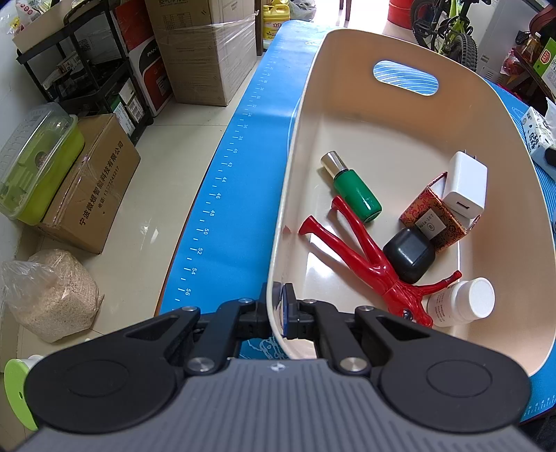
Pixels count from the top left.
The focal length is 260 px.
Q: Picture the camera frozen in place: which way must the black case at (410, 256) move to reach the horizontal centre of the image?
A: left
Q: Camera-relative depth: does the green bottle at (354, 190) move closer or farther to get to the white pill bottle at (462, 303)?
A: closer
Q: Which way must the patterned box at (438, 219) move to reach the green bottle at (354, 190), left or right?
A: left
Q: In the photo, is the green bottle at (354, 190) further right or further left than the white charger at (466, 186)?
A: left
Q: For the white pill bottle at (462, 303), the stationary target, which direction must the green bottle at (354, 190) be moved horizontally in the image?
A: right
Q: is the green bottle at (354, 190) more than 1 cm across
A: yes
Q: quick one: in the image, would the white pill bottle at (462, 303) go down or up to get to the patterned box at (438, 219)?
A: up
Q: As the frame is displayed, does the white charger at (466, 186) sit down or up from the white pill bottle at (462, 303)?
A: up
